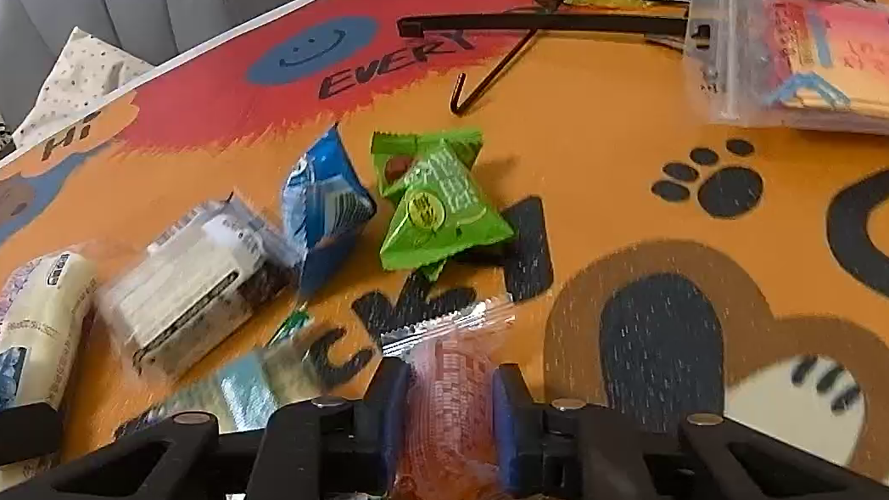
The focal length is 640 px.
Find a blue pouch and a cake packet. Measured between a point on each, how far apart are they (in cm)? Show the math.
Blue pouch: pixel (323, 194), depth ≈ 21.6 cm
Cake packet: pixel (30, 334), depth ≈ 20.2 cm
Offset across the image ≈ 12.8 cm
Depth offset = 21.6 − 20.2 = 1.4 cm
Distance = √(offset across the image² + depth offset²) = √(12.8² + 1.4²) = 12.9 cm
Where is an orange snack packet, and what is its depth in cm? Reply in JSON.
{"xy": [450, 411], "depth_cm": 13.0}
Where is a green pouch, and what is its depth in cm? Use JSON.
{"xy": [438, 199], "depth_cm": 21.3}
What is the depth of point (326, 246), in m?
0.217
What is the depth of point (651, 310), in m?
0.183
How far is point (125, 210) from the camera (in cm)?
31.9
